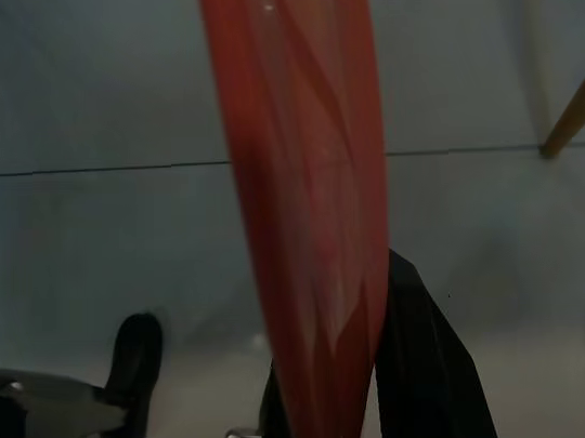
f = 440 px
**Which one is farther, camera-wise: pixel (15, 67) or pixel (153, 347)?**
Pixel (15, 67), by depth.

**Which one is farther, camera-wise: pixel (427, 304) or pixel (173, 333)?**
Pixel (173, 333), by depth.

**Which one is farther, camera-wise: pixel (375, 361) or pixel (4, 17)?**
Pixel (4, 17), by depth.

**Let me know the depth of pixel (113, 386). A rough figure will do.**
Roughly 65cm from the viewpoint.

**How distant is pixel (427, 304) from pixel (4, 17)? A rough figure will do.**
Just about 105cm.

**Now find how far pixel (375, 361) is from pixel (113, 386). A rough figure will do.**
Just about 68cm.

